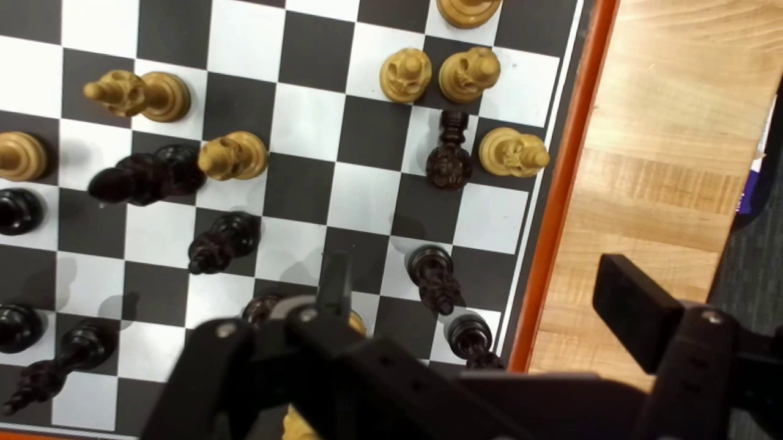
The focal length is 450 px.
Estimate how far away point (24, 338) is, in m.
0.270
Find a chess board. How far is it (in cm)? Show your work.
Location: (276, 60)
Edges: (45, 219), (541, 219)
Size in the image = 541 - 45 = 496 px
True size ≈ 29.7 cm
Distance = focal length · true size / size in the image = 450 · 29.7 / 496 = 26.9 cm
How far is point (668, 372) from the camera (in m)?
0.088
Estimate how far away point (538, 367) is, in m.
0.319
